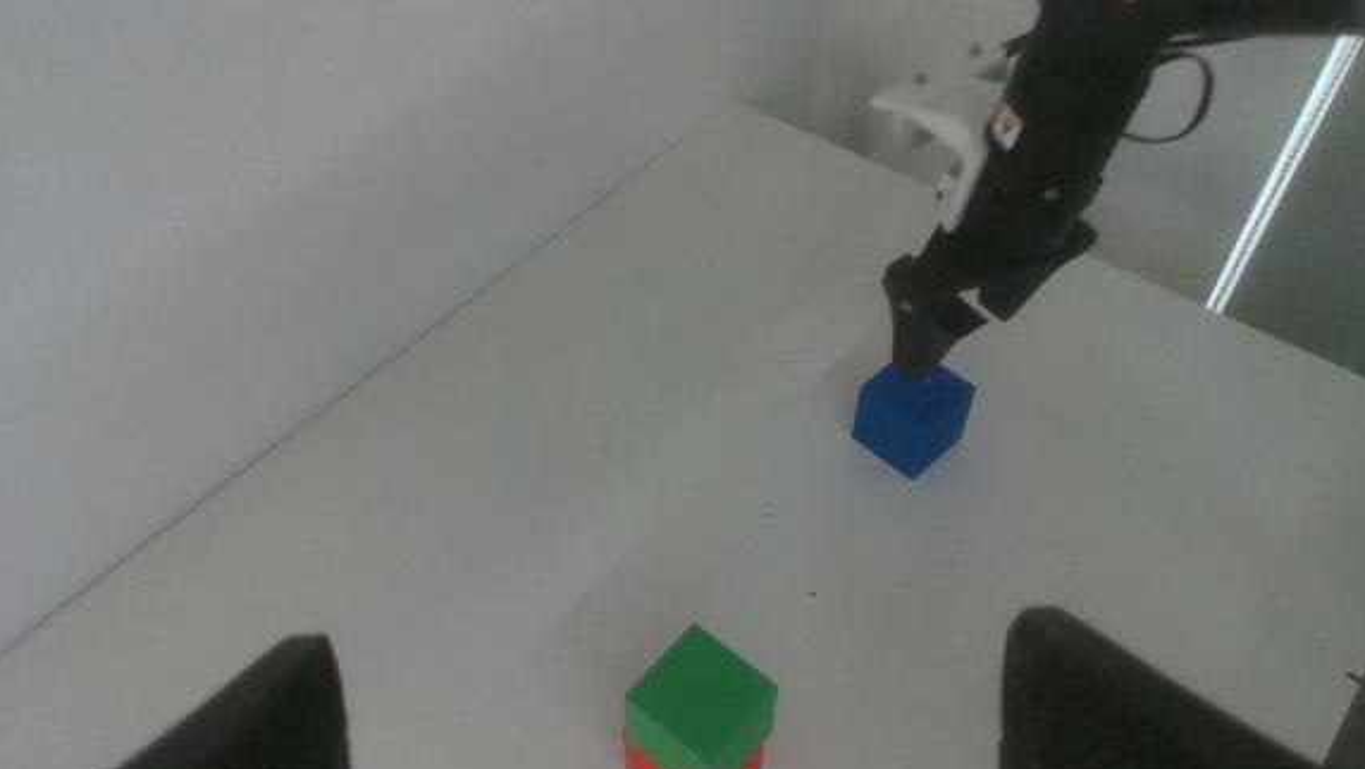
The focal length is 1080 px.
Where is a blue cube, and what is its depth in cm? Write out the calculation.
Position in the image: (912, 414)
Opposite edges: (880, 455), (941, 369)
Apparent size = sqrt((941 - 880)**2 + (455 - 369)**2) = 105 px
Real size ~ 6.6 cm
Depth = focal length * real size / apparent size = 1080 * 6.6 / 105 = 67.9 cm
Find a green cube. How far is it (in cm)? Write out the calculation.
Position in the image: (700, 705)
Opposite edges: (657, 764), (744, 659)
Apparent size = sqrt((744 - 657)**2 + (764 - 659)**2) = 136 px
Real size ~ 6.6 cm
Depth = focal length * real size / apparent size = 1080 * 6.6 / 136 = 52.4 cm
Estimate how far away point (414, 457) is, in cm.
72.7
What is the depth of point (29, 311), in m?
0.542
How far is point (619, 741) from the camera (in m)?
0.591
